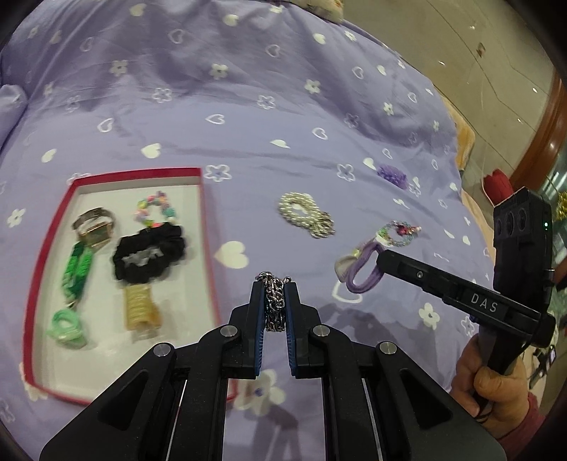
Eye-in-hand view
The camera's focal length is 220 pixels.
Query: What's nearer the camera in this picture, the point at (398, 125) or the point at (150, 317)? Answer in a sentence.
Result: Out of the point at (398, 125) and the point at (150, 317), closest to the camera is the point at (150, 317).
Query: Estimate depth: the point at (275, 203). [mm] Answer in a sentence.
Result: The range from the camera to the point at (275, 203) is 315 mm.
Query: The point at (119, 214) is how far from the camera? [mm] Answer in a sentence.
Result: The camera's distance to the point at (119, 214) comes out to 236 mm.
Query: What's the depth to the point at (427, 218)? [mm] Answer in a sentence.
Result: The distance between the lens and the point at (427, 218) is 407 mm.
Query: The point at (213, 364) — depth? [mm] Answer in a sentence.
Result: Relative to the camera, the point at (213, 364) sits at a depth of 61 mm.
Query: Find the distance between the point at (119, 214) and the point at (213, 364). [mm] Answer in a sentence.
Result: The point at (119, 214) and the point at (213, 364) sit about 262 mm from each other.
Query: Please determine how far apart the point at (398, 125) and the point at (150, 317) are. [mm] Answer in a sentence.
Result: As the crow flies, the point at (398, 125) to the point at (150, 317) is 742 mm.
